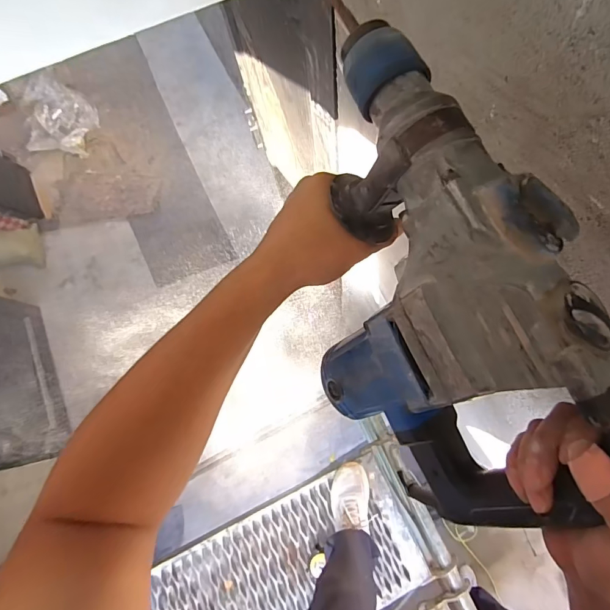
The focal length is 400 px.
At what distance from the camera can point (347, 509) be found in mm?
1140

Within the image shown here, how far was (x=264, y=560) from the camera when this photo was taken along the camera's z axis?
121.7 cm

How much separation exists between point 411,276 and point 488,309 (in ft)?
0.18

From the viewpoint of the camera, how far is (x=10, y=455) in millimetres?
521

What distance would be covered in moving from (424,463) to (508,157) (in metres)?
0.30

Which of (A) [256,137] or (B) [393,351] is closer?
(B) [393,351]

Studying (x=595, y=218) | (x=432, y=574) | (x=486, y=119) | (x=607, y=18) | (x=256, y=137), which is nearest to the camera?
(x=607, y=18)

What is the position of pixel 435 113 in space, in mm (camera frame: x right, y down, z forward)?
(82, -120, 234)

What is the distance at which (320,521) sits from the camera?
1.22 m

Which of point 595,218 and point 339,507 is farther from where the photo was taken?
point 339,507

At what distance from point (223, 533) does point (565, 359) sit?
1.26 metres

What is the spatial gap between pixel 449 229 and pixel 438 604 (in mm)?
1332

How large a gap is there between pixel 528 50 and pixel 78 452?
17.57 inches

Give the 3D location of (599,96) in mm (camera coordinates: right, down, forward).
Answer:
(209, -148, 251)

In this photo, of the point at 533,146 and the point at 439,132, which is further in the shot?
the point at 533,146

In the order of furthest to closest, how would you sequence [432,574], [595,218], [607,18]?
1. [432,574]
2. [595,218]
3. [607,18]

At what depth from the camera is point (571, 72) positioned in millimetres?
262

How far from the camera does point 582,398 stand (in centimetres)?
19.8

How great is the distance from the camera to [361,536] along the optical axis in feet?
3.41

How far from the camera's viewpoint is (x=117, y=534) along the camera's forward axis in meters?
0.30

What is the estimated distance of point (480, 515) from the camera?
0.31 m

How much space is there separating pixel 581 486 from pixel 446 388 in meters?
0.09

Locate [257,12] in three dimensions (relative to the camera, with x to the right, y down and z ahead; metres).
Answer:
(-0.158, -1.040, 1.379)
